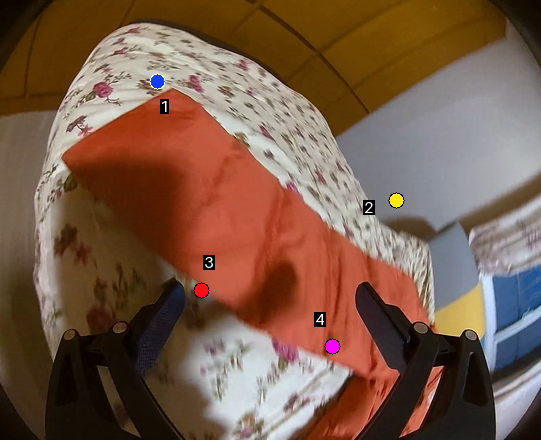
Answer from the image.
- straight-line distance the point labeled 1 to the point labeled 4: 31 centimetres
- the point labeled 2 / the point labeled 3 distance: 147 centimetres
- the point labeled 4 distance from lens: 15 centimetres
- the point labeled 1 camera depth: 16 centimetres
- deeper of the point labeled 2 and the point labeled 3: the point labeled 2
